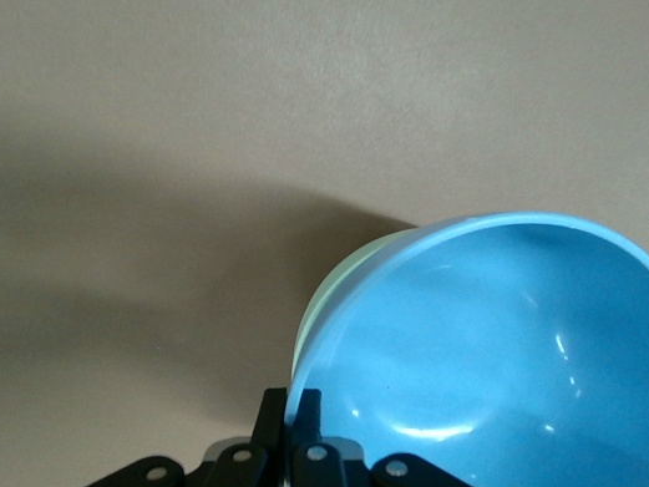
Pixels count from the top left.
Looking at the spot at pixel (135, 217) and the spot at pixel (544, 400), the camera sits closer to the spot at pixel (544, 400).
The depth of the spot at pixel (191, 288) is 24.5 cm.
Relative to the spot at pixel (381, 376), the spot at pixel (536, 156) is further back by 8.5 cm.
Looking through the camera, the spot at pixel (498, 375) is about 18.1 cm away.
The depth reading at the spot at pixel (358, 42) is 23.0 cm.
